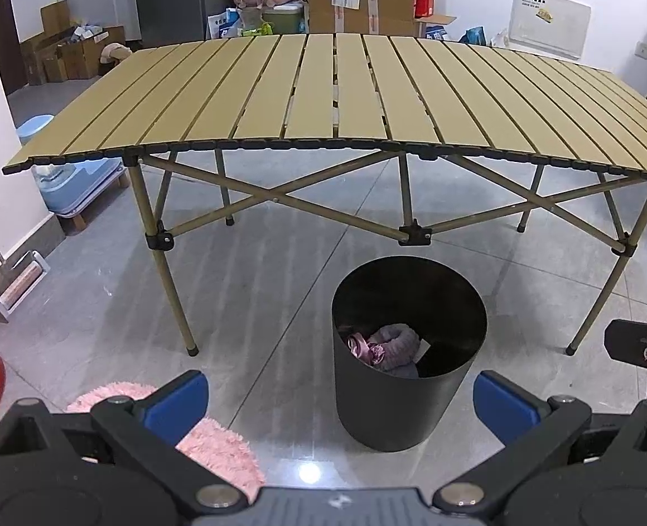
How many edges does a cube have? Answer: Twelve
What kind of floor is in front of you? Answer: Grey tiles
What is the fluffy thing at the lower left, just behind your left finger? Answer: A pink fluffy mat or rug
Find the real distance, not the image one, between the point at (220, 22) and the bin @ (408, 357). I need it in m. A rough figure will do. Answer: Around 2.10 m, point to point.
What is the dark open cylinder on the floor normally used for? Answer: Holding rubbish
